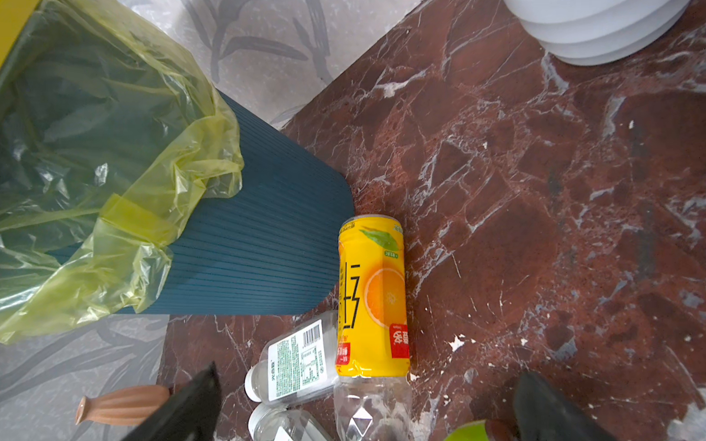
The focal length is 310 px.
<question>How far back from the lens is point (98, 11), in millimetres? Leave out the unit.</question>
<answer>195</answer>
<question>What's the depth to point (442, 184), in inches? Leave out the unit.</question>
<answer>11.8</answer>
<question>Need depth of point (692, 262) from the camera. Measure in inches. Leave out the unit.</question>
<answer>6.6</answer>
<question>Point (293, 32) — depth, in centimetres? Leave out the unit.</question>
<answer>46.5</answer>
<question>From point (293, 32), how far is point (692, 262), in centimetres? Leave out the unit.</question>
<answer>50.4</answer>
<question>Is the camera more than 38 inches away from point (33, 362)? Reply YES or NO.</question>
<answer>NO</answer>
